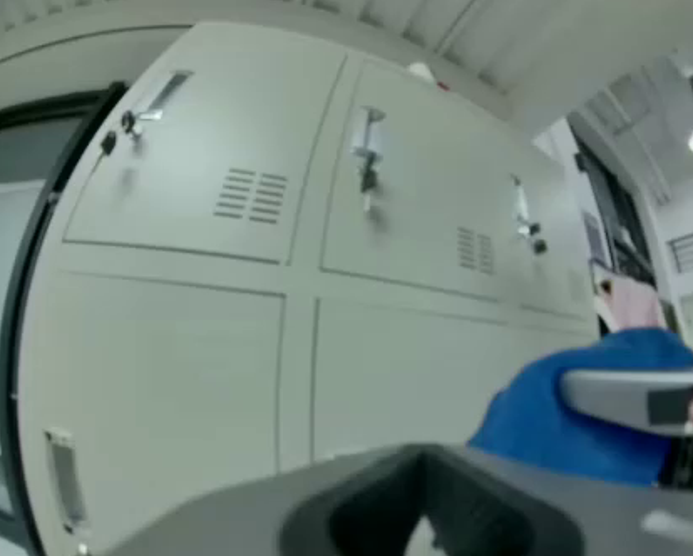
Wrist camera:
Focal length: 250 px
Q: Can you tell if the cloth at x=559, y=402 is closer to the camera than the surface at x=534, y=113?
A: Yes
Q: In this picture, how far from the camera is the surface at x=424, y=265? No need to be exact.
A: Looks like 12 inches.
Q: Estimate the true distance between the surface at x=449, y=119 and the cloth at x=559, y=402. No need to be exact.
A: 19 inches
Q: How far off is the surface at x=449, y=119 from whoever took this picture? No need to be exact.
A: It's 16 inches away.
